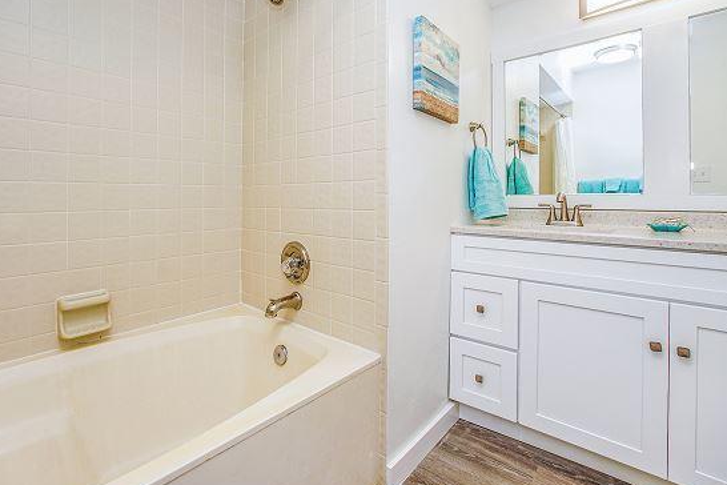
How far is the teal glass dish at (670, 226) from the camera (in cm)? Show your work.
Edges: (647, 226), (688, 226)
Physical span ≈ 15.1 cm
Span in pixels = 688 − 647 = 41 px
Focal length ≈ 360 px
Distance = focal length × physical span / span in pixels = 360 × 15.1 / 41 = 132.6 cm
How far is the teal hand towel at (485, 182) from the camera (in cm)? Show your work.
Edges: (477, 146), (489, 219)
Physical span ≈ 35.6 cm
Span in pixels = √((489 − 477)² + (219 − 146)²) = 74 px
Distance = focal length × physical span / span in pixels = 360 × 35.6 / 74 = 173.2 cm
